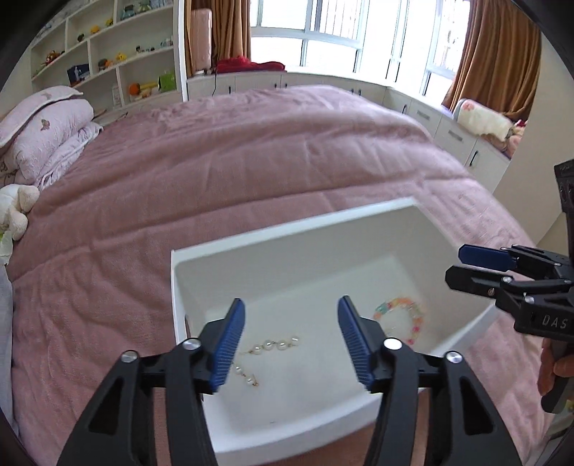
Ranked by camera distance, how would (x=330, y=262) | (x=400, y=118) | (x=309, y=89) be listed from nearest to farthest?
(x=330, y=262) < (x=400, y=118) < (x=309, y=89)

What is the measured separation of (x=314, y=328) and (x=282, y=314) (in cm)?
4.1

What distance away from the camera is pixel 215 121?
25.09 inches

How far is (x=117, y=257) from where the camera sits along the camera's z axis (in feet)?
0.921

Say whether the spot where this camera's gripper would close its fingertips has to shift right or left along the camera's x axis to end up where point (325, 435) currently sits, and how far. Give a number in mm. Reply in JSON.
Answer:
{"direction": "right", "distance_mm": 22}

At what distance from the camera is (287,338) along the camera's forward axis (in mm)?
236

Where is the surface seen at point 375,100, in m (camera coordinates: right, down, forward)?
(0.830, -1.423, 1.663)

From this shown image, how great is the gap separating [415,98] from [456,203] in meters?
1.633

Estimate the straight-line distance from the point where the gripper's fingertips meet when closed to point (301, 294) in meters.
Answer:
0.143

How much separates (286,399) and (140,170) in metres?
0.523

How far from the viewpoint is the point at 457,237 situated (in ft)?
1.114

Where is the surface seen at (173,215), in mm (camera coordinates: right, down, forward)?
(-197, -55, 335)

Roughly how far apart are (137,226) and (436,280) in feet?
1.537

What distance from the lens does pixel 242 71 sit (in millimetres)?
1232

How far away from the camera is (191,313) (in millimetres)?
193

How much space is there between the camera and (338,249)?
0.810ft

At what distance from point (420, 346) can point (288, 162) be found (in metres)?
0.395

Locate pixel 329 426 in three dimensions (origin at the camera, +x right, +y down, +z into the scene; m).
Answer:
(0.024, 0.108, 0.099)

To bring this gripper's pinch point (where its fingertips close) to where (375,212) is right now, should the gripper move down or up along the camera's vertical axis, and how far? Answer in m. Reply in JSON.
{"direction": "up", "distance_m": 0.074}

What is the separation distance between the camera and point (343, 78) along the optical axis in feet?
4.735

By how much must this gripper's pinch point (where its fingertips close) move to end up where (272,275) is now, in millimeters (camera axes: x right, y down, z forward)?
(-18, -5, 106)

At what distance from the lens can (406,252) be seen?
28.6 centimetres

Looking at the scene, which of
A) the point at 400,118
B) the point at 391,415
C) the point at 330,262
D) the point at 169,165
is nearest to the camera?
the point at 391,415

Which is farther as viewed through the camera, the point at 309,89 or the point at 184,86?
the point at 184,86

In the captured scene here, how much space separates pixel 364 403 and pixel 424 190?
0.474 metres

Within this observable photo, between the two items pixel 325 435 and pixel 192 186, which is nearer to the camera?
pixel 325 435
